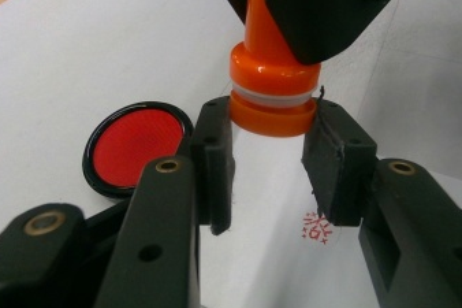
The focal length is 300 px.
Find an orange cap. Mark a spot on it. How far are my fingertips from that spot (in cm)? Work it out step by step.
Where the fingertips would meet: pixel (261, 137), depth: about 10.8 cm
Orange cap: pixel (274, 81), depth: about 7.9 cm
Forward = object depth - fingertip depth = 7.9 - 10.8 = -2.9 cm
Right of the fingertips: about 0.2 cm
Down from the fingertips: about -1.4 cm
Straight-line distance = sqrt(forward^2 + right^2 + down^2) = sqrt((-2.9)^2 + 0.2^2 + (-1.4)^2) = 3.2 cm
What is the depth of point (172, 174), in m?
0.07
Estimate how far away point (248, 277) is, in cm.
14.2
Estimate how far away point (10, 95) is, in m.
0.24
